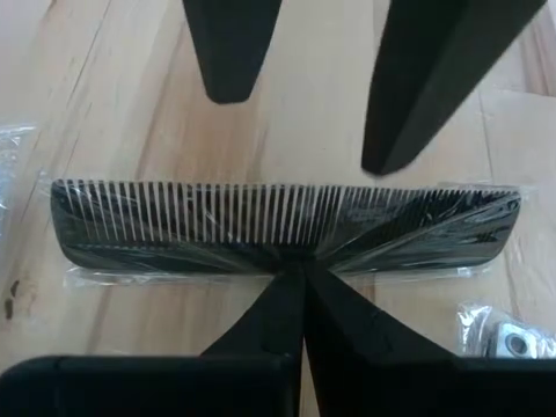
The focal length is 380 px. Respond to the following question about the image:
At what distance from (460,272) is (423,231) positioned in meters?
0.02

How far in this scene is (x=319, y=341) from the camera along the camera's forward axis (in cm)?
8.3

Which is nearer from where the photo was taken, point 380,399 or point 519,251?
point 380,399

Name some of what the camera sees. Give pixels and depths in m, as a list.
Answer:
- comb [282, 227]: 0.105 m

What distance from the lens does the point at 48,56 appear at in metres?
0.13

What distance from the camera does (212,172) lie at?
116 millimetres

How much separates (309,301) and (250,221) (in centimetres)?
2.9

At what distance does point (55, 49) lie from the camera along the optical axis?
0.13m

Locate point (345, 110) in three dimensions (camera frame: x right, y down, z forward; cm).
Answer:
(2.4, -3.4, 13.3)

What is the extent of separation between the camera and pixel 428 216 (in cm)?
10.7

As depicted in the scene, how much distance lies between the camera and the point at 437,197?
0.11 m

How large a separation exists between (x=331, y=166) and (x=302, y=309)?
6.0cm

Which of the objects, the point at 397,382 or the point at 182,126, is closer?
the point at 397,382

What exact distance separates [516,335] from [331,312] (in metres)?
0.06

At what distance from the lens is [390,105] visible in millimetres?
63

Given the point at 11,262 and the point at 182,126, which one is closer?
the point at 11,262

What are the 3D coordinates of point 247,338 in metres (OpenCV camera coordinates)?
(-0.005, 0.022, 0.062)

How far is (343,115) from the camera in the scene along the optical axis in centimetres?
13.2
